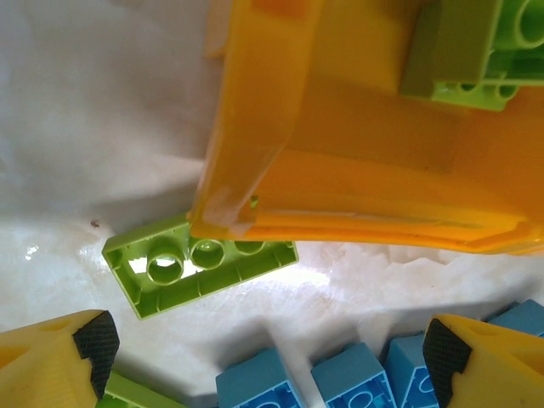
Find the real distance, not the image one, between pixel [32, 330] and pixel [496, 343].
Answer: about 0.104 m
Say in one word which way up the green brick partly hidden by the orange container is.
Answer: Upside-down
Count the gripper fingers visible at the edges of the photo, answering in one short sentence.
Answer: There are two gripper fingers.
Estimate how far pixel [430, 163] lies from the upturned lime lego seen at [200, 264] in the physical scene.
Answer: about 0.104 m
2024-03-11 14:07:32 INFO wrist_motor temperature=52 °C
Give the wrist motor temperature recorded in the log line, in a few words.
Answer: 52 °C
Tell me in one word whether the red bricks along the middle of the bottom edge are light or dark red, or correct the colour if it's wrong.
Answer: Blue
